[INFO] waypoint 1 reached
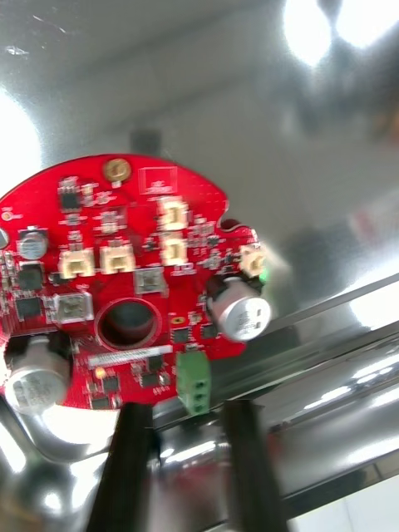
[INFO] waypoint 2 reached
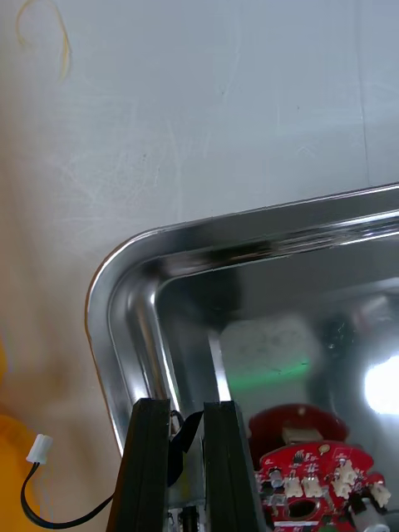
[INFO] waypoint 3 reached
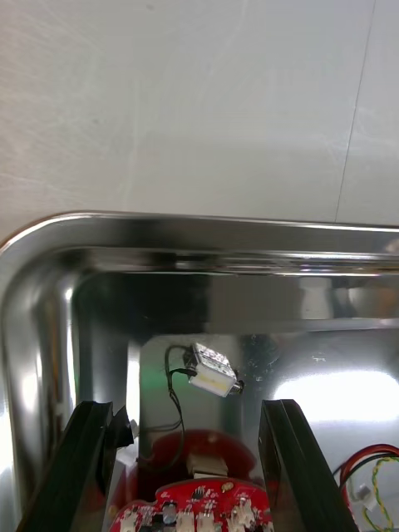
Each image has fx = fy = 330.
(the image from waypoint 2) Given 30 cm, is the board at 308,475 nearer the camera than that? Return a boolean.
True

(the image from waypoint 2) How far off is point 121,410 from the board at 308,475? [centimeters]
About 11.1 cm

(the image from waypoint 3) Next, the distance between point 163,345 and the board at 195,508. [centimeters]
About 8.5 cm

